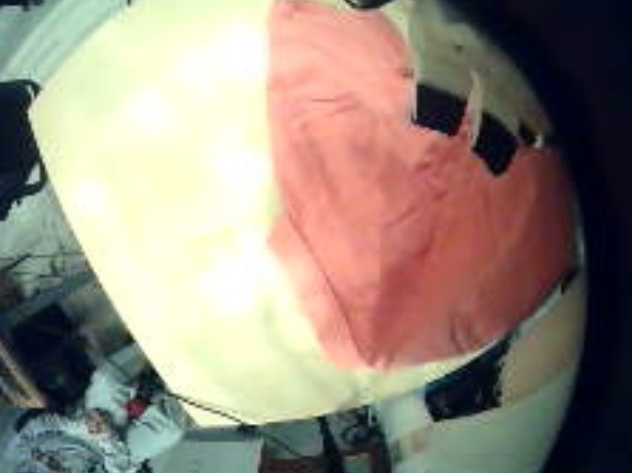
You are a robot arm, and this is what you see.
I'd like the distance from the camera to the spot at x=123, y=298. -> Close to 22.1 cm.
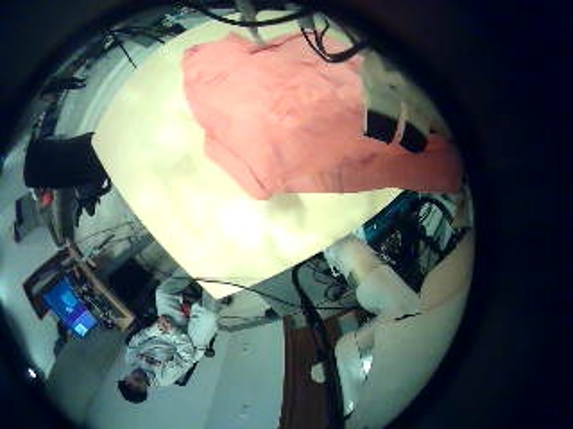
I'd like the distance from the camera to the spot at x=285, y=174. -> Close to 16.2 cm.
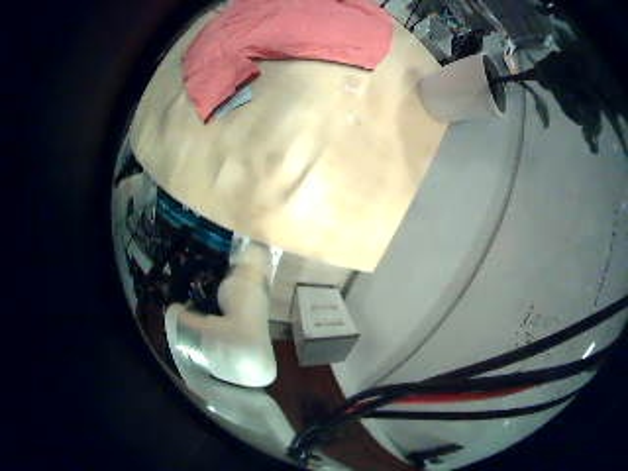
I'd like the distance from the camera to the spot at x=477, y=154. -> Close to 76.3 cm.
